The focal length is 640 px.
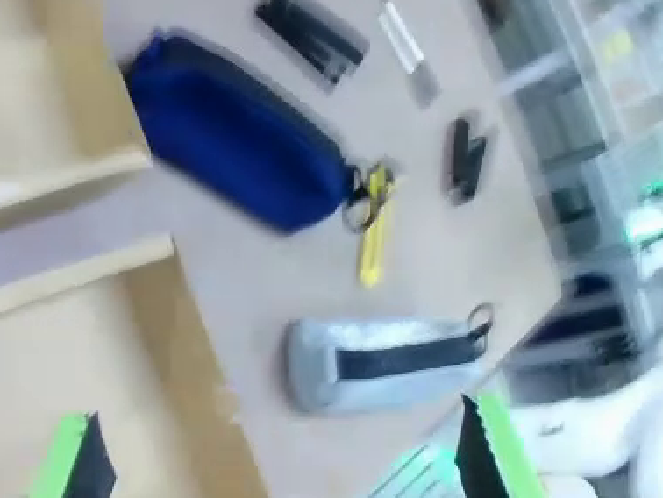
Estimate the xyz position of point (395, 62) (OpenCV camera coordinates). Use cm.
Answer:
(8.2, -23.2, 76.6)

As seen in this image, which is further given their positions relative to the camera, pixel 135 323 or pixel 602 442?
pixel 602 442

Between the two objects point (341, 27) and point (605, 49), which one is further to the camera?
point (605, 49)

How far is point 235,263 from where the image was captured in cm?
53.8

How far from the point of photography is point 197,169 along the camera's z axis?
0.52 meters

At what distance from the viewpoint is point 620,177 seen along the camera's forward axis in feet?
5.83

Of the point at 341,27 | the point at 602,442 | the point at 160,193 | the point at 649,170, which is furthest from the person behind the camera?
the point at 649,170

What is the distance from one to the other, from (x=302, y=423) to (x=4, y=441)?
10.57 inches

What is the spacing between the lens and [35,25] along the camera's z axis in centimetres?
44.3

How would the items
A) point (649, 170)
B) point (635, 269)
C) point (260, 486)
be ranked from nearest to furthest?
1. point (260, 486)
2. point (635, 269)
3. point (649, 170)

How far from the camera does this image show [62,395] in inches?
15.93

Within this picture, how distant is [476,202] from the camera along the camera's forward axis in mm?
832

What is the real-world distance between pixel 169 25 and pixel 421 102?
36.1cm

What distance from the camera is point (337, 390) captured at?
517 mm

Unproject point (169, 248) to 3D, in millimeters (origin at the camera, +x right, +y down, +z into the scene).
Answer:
(-103, -1, 396)

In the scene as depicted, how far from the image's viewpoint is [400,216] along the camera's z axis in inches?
27.98

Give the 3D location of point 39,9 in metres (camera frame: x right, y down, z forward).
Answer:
(-0.227, -0.191, 0.440)

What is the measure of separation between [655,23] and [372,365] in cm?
236.5

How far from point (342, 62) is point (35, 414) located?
0.47 m

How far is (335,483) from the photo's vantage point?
56.9 centimetres

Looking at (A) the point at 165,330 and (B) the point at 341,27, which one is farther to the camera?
(B) the point at 341,27

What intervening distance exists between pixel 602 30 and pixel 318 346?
1.72 metres

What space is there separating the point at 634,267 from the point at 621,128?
1.402 ft
